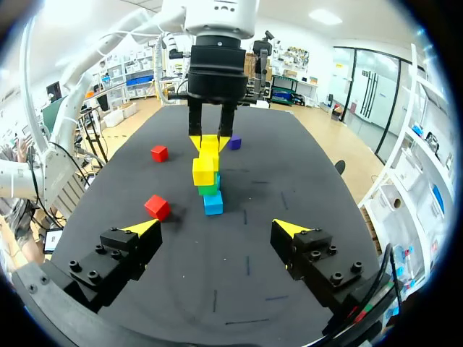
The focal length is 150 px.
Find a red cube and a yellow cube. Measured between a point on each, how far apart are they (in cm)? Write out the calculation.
Red cube: pixel (156, 206), depth ≈ 22.9 cm
Yellow cube: pixel (203, 165), depth ≈ 21.8 cm
Difference across the image ≈ 10.4 cm
Depth difference = 22.9 − 21.8 = 1.1 cm
Total distance = √(difference across the image² + depth difference²) = √(10.4² + 1.1²) = 10.5 cm
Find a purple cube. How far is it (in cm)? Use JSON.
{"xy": [235, 141], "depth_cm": 40.1}
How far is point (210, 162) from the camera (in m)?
0.225
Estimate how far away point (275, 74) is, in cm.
373.4
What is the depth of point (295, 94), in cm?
365.7
